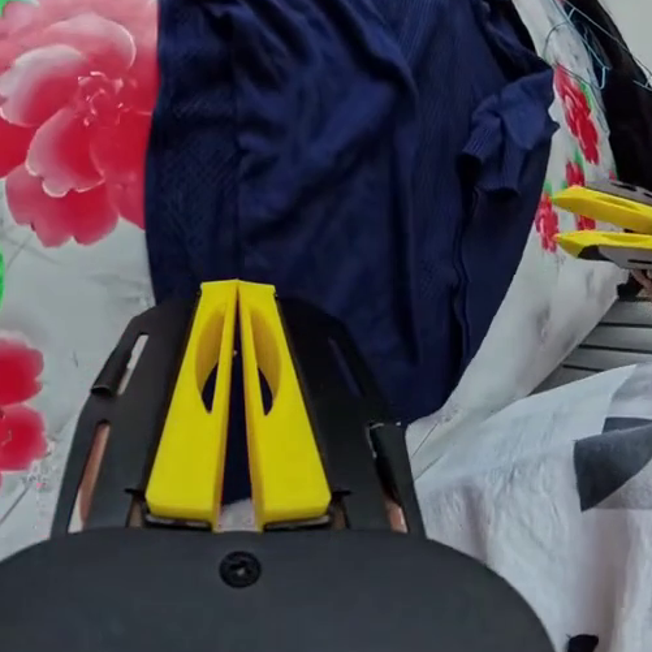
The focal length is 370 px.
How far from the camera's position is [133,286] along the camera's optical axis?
18.7 cm

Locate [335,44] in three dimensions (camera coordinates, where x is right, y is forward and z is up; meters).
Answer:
(0.017, 0.237, 0.218)

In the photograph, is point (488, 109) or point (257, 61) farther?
point (488, 109)

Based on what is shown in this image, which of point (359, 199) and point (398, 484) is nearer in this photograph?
point (398, 484)

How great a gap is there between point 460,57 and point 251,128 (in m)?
0.290

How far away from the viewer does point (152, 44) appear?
174mm

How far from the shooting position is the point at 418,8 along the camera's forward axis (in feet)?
0.984

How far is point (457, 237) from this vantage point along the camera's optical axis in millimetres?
316

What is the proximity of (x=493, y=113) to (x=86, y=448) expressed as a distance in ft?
1.485

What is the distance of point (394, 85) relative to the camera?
25.9 centimetres

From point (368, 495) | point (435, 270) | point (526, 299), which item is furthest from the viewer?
point (526, 299)

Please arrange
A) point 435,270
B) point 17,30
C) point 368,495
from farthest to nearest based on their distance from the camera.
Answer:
point 435,270
point 17,30
point 368,495

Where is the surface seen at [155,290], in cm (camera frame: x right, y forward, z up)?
(-9.6, 19.2, 1.9)

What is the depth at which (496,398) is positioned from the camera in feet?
1.251

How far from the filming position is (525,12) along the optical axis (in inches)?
19.08

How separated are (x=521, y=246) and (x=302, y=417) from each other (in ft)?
1.248

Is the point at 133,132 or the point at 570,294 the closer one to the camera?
the point at 133,132

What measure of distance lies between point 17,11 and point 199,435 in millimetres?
286

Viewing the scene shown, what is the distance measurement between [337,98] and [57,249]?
220 millimetres

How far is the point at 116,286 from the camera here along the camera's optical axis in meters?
0.181

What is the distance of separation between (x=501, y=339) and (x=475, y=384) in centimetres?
6.1

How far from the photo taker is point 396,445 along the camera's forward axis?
81mm

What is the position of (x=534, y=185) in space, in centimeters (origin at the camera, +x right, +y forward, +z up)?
(26.1, 39.5, 16.0)
